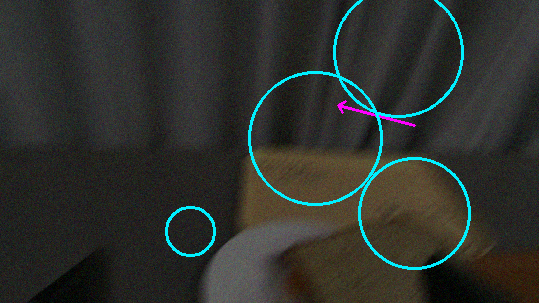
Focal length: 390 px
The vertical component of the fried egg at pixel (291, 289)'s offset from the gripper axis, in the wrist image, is 8.4 inches down.
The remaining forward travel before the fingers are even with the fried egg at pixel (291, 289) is 7.8 inches.
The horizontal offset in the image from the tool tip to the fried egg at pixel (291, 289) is 2.1 inches right.
